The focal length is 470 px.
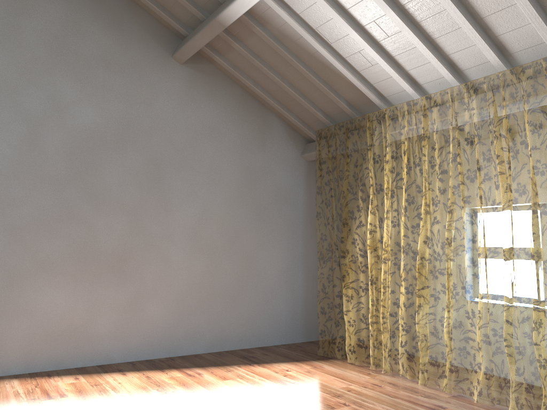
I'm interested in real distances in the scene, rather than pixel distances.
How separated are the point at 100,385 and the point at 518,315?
982 centimetres

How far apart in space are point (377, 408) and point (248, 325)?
2303mm

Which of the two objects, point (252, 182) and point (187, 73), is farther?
point (252, 182)

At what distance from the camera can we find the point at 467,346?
38.8 feet

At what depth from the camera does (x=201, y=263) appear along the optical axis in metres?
5.26

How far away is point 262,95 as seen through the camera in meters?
5.55

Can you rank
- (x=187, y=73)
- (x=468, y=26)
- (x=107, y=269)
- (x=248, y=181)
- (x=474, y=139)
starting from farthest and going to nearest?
1. (x=474, y=139)
2. (x=248, y=181)
3. (x=187, y=73)
4. (x=107, y=269)
5. (x=468, y=26)

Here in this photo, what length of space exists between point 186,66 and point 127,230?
1948 millimetres

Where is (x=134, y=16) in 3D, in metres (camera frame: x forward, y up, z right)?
(5.04, 2.00, -1.48)

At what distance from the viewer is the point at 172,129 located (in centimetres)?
518

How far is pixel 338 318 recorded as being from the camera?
15567 mm

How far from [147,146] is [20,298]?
6.24 ft

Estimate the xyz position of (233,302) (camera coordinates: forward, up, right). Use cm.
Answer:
(544, -112, -46)

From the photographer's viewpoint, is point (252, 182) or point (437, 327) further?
point (437, 327)

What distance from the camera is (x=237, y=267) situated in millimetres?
5511

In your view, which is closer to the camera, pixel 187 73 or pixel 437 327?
pixel 187 73

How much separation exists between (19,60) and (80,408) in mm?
3138

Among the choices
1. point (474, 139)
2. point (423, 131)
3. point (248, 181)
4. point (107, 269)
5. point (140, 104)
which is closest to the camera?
point (107, 269)

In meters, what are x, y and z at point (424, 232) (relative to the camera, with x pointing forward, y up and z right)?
(20.62, -1.20, 6.57)

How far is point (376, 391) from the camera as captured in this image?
3.90m

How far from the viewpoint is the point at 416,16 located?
3740mm

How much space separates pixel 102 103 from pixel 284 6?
206 cm

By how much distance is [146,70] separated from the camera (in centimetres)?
507
